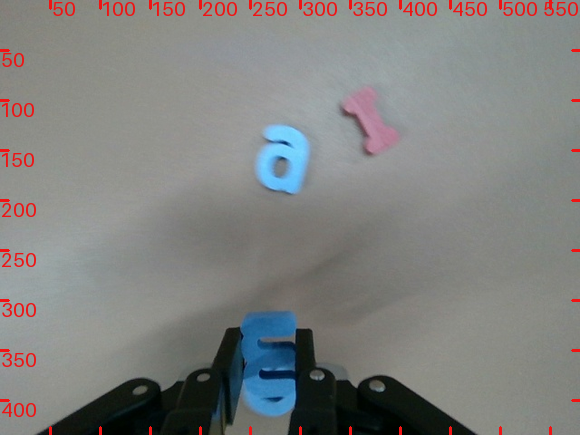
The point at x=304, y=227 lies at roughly 184 millimeters from the camera.
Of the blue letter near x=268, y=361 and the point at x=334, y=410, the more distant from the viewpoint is the blue letter near x=268, y=361.
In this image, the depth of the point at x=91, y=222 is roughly 185 millimeters.
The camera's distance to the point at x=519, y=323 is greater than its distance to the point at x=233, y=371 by 58 millimeters.
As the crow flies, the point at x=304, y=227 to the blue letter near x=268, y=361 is 70 millimeters.
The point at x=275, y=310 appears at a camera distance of 190 millimeters.
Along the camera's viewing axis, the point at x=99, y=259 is 187 millimeters out.
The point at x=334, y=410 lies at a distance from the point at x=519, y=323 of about 148 millimeters.
